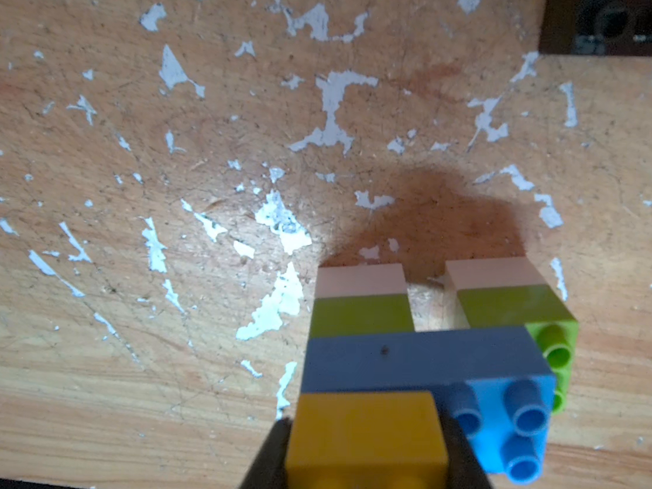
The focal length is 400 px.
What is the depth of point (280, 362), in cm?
16.1
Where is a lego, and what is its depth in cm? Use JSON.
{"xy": [364, 457], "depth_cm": 7.3}
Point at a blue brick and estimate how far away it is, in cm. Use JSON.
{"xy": [486, 374], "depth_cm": 9.5}
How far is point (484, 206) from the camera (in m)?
0.140
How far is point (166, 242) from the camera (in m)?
0.142
